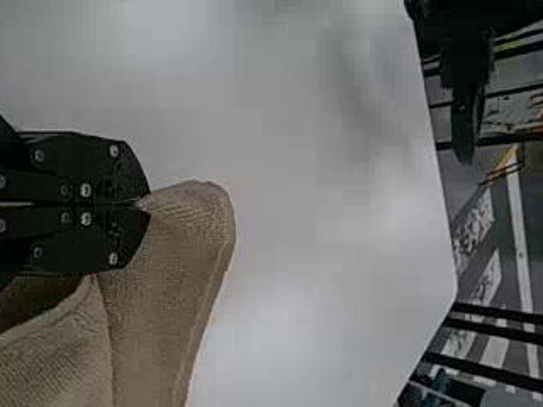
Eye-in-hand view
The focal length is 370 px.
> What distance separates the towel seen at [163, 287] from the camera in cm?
23.7 cm.
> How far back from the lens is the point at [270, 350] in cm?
38.9 cm.
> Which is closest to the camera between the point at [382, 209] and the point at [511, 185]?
The point at [382, 209].
